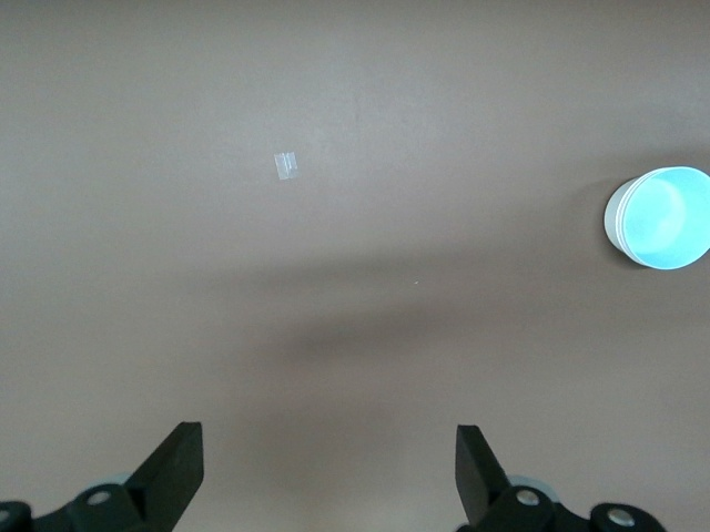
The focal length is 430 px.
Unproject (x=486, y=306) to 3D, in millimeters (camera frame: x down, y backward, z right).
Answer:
(47, -563, 168)

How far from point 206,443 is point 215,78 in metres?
0.47

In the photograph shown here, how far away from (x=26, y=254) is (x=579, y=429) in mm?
769

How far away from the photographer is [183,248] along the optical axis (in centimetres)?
53.7

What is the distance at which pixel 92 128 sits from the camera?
1.659 feet

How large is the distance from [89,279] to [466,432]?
1.807 feet

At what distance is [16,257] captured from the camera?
531 millimetres

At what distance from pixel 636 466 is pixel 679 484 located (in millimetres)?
74

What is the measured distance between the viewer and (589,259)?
55.5cm

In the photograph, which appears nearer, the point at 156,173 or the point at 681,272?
the point at 156,173

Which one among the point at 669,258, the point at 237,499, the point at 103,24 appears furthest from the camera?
the point at 237,499

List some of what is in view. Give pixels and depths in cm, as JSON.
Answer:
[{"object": "blue bowl", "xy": [663, 218], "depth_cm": 53.7}]

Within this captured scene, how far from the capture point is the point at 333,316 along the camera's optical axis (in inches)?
22.00

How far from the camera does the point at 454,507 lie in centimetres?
61.9

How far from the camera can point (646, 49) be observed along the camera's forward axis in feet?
1.67

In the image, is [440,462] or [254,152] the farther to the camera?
[440,462]

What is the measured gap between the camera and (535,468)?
610 millimetres

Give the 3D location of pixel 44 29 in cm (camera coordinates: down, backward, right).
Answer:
(-27.3, -48.3, -35.4)
